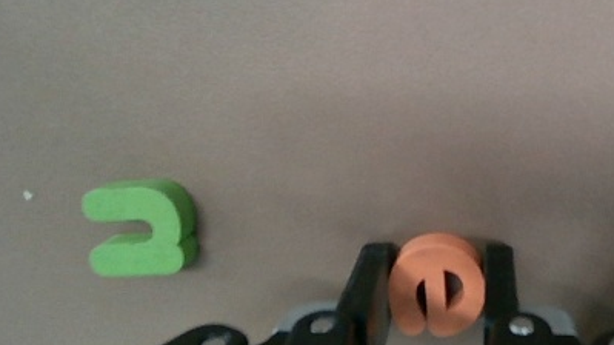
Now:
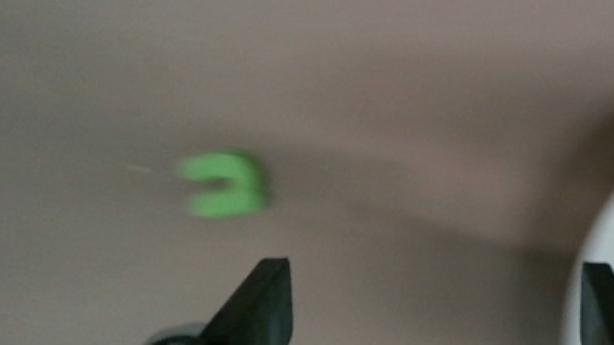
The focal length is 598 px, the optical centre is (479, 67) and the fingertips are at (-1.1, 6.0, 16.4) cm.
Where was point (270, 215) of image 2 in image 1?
[193, 279]
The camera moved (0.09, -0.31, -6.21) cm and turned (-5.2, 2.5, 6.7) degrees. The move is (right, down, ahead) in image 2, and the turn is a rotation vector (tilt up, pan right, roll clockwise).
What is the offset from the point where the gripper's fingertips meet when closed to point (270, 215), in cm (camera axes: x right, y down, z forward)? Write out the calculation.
Match in image 1: (193, 279)
Lens distortion: small
Without the rotation = (193, 279) rotated by (5.2, -2.5, -6.7) degrees = (193, 256)
Shift in x = 193 − 270 = -77 px
Pixels from centre = 193 − 479 = -286 px
Depth = (focal length × move right − pixels from centre × move ahead) ÷ shift = (598 × 0.09 − (-286) × (-6.21)) ÷ (-77) = (53.82 − 1776.06) ÷ (-77) = -1722.24 ÷ (-77) = 22.4 cm
Right of the camera = (x − centre x) × depth ÷ focal length = (270 − 479) × 22.4 ÷ 598 = -7.8 cm
Down from the camera = (y − centre y) × depth ÷ focal length = (215 − 67) × 22.4 ÷ 598 = 5.5 cm
Offset = (right, down, depth) − fingertips = (-7.8, 5.5, 22.4) − (-1.1, 6.0, 16.4) = (-6.7, -0.5, 6.0) cm
Between the fingers? no
